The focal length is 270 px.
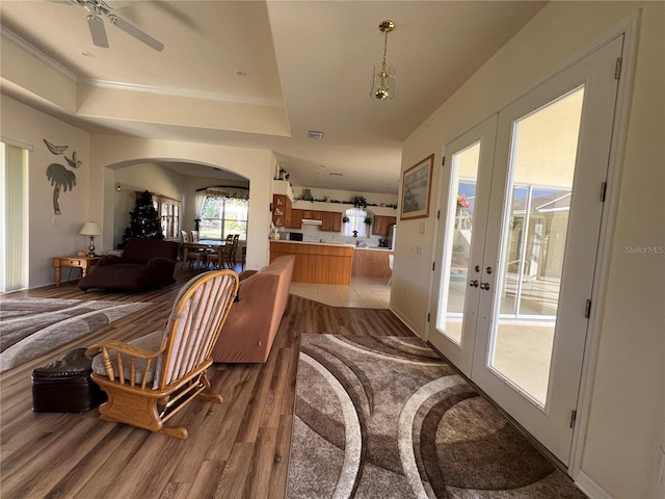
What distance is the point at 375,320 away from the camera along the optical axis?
13.4 feet

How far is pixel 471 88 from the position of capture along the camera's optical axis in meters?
2.69

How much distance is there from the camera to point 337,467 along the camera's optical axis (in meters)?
1.48

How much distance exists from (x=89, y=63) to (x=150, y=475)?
16.9 ft

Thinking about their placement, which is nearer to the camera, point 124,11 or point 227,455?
point 227,455

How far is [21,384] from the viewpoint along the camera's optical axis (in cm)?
205

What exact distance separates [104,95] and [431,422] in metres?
6.27

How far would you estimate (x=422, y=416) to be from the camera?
196 centimetres

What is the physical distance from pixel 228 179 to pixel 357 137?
22.4ft

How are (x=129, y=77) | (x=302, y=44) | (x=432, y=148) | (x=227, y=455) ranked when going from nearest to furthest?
(x=227, y=455) < (x=302, y=44) < (x=432, y=148) < (x=129, y=77)

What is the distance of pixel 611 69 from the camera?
141cm

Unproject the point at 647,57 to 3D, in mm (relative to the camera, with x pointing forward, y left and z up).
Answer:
(1261, -1454, 884)

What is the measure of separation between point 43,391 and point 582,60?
3.85m

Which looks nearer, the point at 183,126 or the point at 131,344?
the point at 131,344

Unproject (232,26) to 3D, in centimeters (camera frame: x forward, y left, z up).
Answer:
(288, 105, 234)

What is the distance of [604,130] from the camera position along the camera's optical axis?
4.69 feet

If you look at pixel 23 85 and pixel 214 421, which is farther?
pixel 23 85

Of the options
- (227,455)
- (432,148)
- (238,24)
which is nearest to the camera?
(227,455)

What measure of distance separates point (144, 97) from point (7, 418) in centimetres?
463

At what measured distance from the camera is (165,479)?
1369 mm

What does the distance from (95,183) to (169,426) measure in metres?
5.90

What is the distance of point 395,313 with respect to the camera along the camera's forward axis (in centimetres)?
445

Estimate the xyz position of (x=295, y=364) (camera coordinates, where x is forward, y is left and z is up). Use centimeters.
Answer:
(259, 35, -109)
